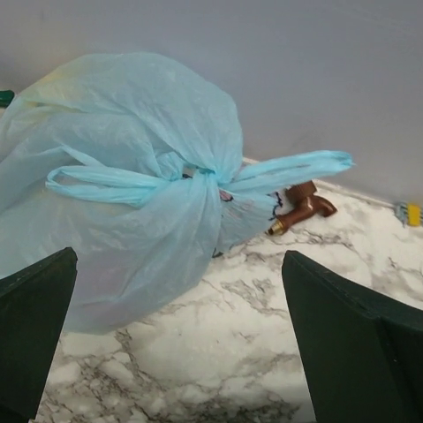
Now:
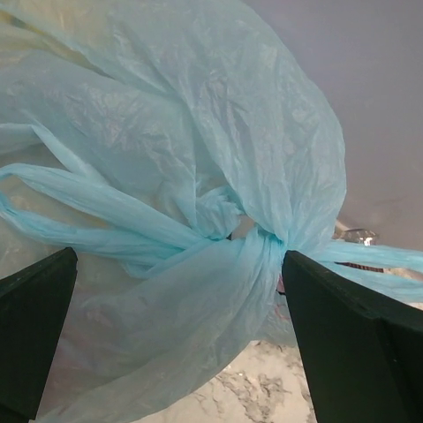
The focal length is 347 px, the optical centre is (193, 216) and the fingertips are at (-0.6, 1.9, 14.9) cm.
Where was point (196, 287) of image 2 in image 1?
[169, 203]
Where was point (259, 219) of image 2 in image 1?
[194, 161]
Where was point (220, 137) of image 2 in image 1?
[157, 124]
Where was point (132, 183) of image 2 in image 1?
[121, 161]
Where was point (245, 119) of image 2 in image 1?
[167, 111]
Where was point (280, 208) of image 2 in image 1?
[203, 152]
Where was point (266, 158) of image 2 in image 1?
[185, 127]
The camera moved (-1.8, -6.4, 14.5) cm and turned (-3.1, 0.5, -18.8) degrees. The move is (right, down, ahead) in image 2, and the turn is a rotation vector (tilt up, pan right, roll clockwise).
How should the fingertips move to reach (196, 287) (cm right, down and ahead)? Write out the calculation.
Same point in image 1: (169, 203)
Lens distortion: small
Corrected for the turn = (169, 203) rotated by (3.1, -0.5, 18.8) degrees = (174, 177)
Shift in y = 177 - 287 = -110 px
Pixels from centre = 177 - 216 = -39 px
Depth = (focal length · move down - pixels from centre · move ahead) / shift = (347 · (-6.4) - (-39) · 14.5) / (-110) = (-2220.8 - (-565.5)) / (-110) = -1655.3 / (-110) = 15.0 cm
Right of the camera = (x - centre x) · depth / focal length = (196 - 193) · 15.0 / 347 = 0.1 cm
Down from the camera = (y - centre y) · depth / focal length = (287 - 216) · 15.0 / 347 = 3.1 cm
From the fingertips = (right, down, depth) - fingertips = (0.1, 3.1, 15.0) - (-0.6, 1.9, 14.9) = (0.7, 1.2, 0.1) cm
Between the fingers? yes
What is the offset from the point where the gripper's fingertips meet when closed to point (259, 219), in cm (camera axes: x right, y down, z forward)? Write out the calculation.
Same point in image 1: (194, 161)
Lens distortion: small
Corrected for the turn = (194, 161) rotated by (3.1, -0.5, 18.8) degrees = (212, 145)
Shift in y = 145 - 219 = -74 px
Pixels from centre = 145 - 216 = -71 px
Depth = (focal length · move down - pixels from centre · move ahead) / shift = (347 · (-6.4) - (-71) · 14.5) / (-74) = (-2220.8 - (-1029.5)) / (-74) = -1191.3 / (-74) = 16.1 cm
Right of the camera = (x - centre x) · depth / focal length = (259 - 193) · 16.1 / 347 = 3.1 cm
Down from the camera = (y - centre y) · depth / focal length = (219 - 216) · 16.1 / 347 = 0.1 cm
From the fingertips = (right, down, depth) - fingertips = (3.1, 0.1, 16.1) - (-0.6, 1.9, 14.9) = (3.7, -1.8, 1.2) cm
Between the fingers? no
